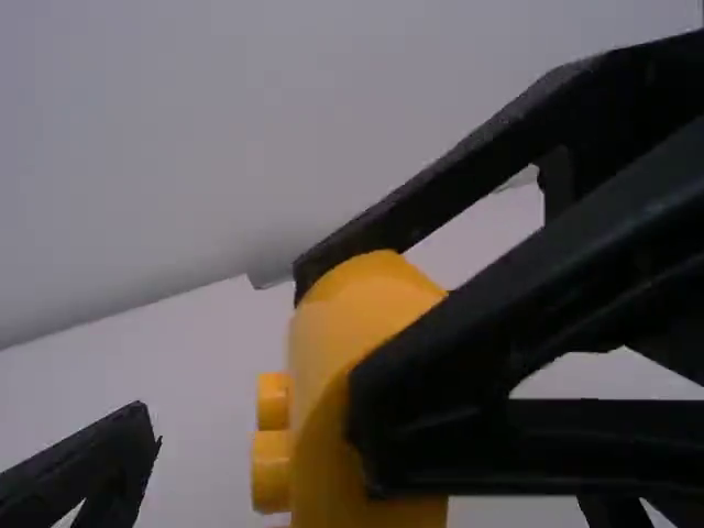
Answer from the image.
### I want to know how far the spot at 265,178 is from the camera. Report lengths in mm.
The camera is 426 millimetres from the spot at 265,178.

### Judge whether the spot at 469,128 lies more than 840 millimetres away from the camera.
no

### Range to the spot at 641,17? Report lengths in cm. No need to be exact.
I'd estimate 56 centimetres.

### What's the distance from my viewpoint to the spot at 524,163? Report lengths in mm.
It's about 83 millimetres away.

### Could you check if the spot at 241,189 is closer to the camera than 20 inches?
yes

